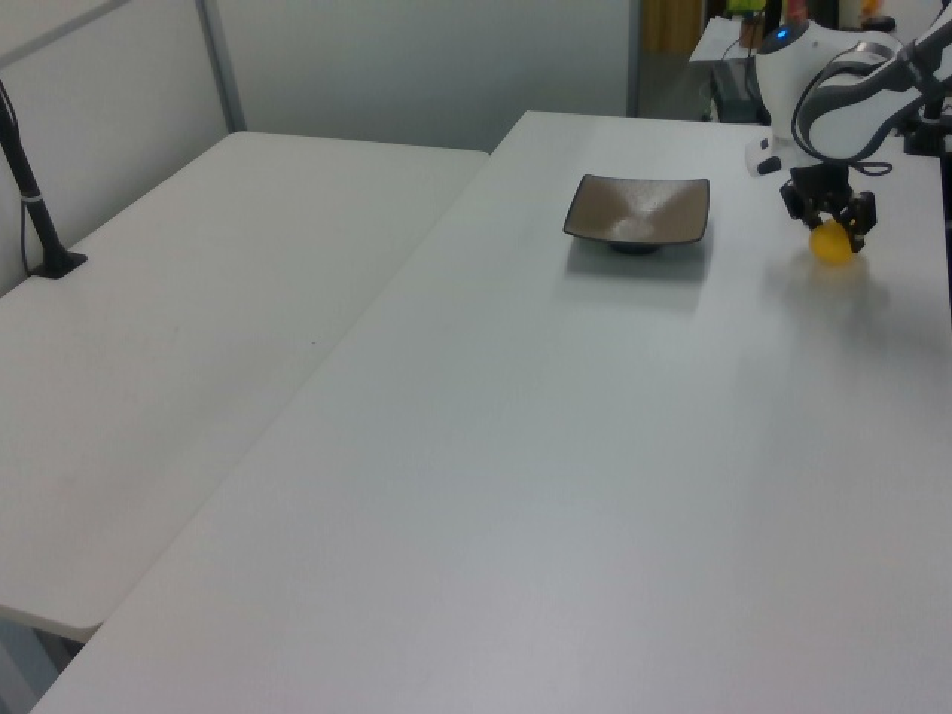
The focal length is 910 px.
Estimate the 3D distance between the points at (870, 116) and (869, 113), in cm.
0.4
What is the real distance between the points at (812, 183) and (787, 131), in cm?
9.3
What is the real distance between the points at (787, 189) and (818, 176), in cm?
10.0
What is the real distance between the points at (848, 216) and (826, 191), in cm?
6.6
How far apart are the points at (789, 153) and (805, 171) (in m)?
0.042
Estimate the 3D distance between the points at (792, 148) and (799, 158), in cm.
2.0
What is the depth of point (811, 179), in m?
1.245
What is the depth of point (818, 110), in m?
1.066
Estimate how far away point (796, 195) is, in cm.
134.2
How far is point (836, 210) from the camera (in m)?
1.283
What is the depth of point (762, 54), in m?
1.146
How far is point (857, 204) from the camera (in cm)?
124.4
